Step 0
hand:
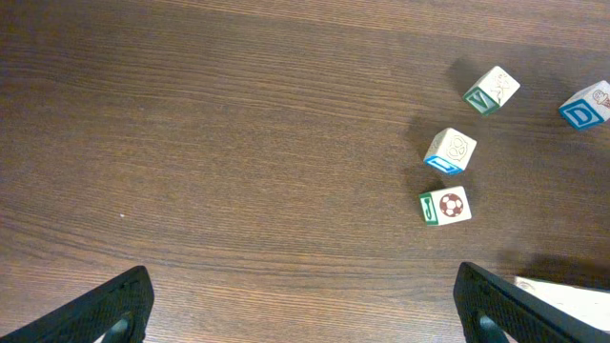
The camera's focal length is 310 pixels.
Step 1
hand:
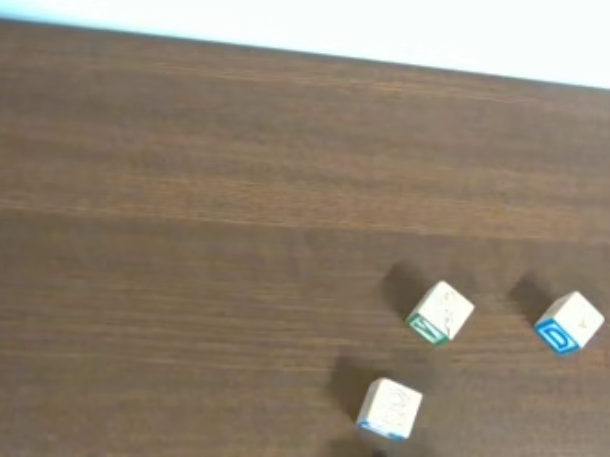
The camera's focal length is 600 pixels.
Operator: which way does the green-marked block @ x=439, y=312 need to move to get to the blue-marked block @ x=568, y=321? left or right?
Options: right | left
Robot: right
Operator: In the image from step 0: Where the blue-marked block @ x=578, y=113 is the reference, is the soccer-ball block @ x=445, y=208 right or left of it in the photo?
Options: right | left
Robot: left
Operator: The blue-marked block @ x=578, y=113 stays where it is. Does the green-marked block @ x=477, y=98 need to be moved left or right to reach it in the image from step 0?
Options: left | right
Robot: right
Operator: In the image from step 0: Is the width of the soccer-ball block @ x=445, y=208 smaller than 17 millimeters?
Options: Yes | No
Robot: No
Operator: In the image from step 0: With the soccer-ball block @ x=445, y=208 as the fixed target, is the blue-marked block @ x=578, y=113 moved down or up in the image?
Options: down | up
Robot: down
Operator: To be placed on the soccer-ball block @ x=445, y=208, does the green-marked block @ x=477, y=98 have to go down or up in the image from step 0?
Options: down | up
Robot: down
